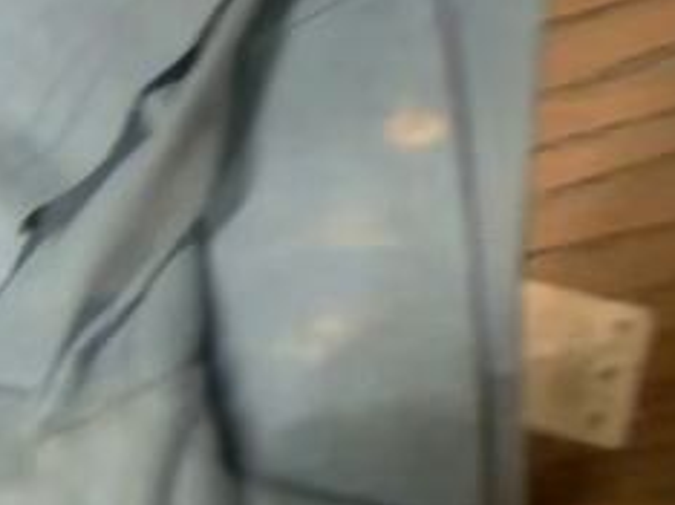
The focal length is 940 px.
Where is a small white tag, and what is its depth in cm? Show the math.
Position in the image: (587, 330)
Edges: (559, 434), (591, 296)
Size in pixels = √((591 - 559)² + (434 - 296)²) = 142 px
True size ≈ 2.6 cm
Distance = focal length × true size / size in pixels = 940 × 2.6 / 142 = 17.2 cm
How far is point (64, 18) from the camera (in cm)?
16.7
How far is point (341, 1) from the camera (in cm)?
16.5
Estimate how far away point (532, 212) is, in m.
0.170
